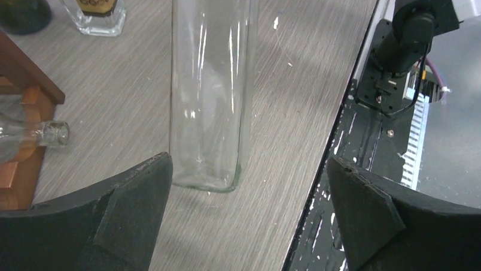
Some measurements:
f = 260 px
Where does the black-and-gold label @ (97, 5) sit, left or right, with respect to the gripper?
left
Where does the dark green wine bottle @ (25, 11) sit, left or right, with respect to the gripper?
left
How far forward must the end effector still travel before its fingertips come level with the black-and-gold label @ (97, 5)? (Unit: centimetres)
26.3
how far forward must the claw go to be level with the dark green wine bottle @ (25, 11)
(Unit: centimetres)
26.5
